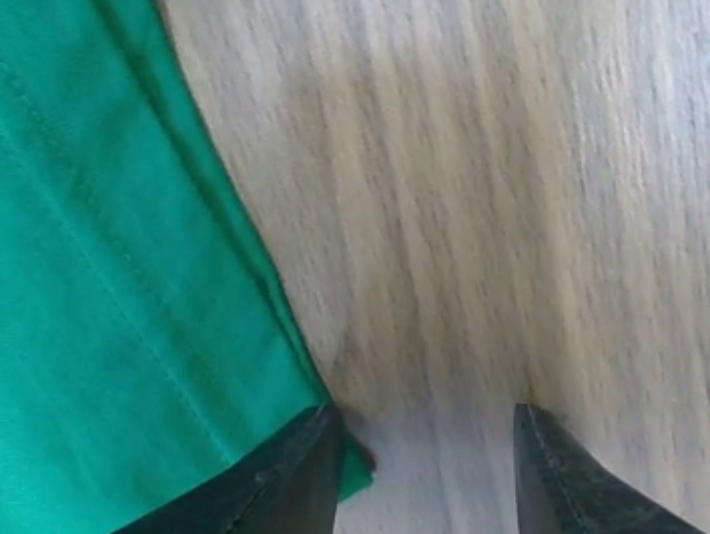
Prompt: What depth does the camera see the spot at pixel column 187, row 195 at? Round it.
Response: 14 cm

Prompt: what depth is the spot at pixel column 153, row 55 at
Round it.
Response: 13 cm

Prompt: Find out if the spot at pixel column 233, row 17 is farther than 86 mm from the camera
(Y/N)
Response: Y

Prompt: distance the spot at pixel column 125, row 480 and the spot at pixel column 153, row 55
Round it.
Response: 7 cm

